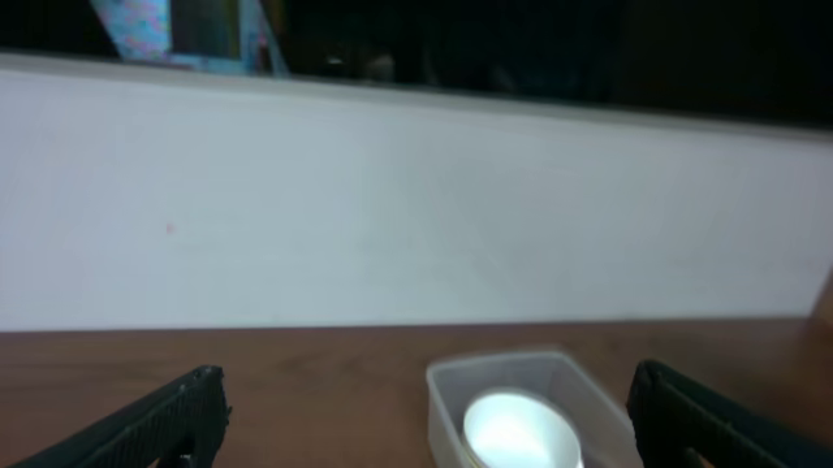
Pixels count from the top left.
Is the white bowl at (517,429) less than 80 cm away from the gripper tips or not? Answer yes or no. yes
